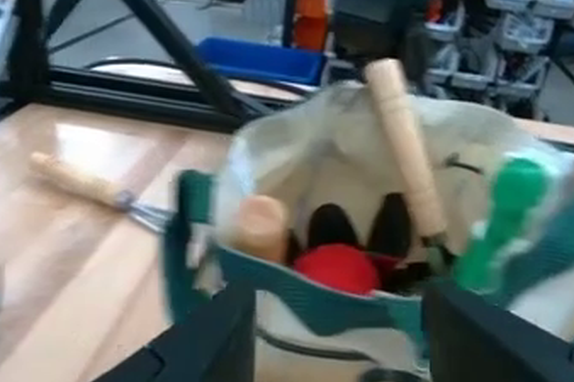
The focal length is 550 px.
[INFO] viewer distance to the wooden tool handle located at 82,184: 0.424 meters
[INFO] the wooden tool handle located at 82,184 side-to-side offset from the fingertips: Left by 0.167 meters
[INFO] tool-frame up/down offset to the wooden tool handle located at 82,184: Down by 0.078 meters
